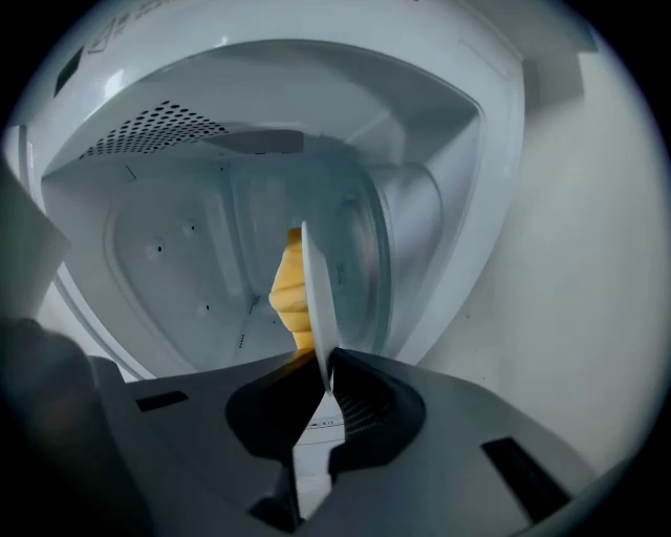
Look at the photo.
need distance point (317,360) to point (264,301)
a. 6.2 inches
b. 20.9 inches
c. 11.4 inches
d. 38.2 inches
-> c.
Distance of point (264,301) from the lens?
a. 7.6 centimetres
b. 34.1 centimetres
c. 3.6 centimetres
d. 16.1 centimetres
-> b.
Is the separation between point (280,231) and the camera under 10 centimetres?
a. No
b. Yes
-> a.
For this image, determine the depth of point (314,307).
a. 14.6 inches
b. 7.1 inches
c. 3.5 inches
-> c.
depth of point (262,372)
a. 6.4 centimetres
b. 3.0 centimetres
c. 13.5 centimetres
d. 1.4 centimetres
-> a.
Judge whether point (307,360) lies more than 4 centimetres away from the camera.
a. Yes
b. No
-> a.
